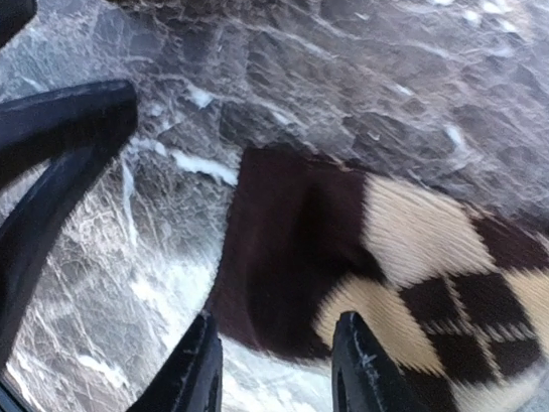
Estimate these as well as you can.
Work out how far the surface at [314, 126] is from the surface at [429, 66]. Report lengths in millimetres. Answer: 48
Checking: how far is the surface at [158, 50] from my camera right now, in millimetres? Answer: 126
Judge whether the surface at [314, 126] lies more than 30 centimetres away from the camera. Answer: No
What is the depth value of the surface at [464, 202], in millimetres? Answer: 109
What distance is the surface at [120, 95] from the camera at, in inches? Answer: 2.6
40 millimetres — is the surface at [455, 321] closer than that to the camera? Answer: No
